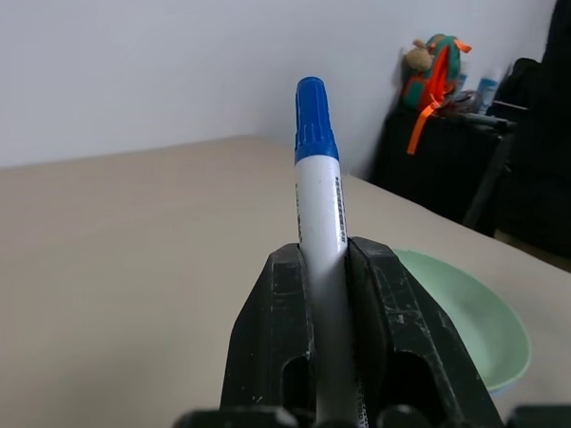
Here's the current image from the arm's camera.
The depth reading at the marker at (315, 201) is 10 centimetres.
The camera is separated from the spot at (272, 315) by 6 centimetres.
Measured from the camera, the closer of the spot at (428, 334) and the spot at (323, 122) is the spot at (428, 334).
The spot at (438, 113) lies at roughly 121 centimetres from the camera.
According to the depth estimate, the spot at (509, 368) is 28 centimetres from the camera.
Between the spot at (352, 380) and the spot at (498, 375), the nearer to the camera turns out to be the spot at (352, 380).
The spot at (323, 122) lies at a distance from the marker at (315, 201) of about 3 centimetres.
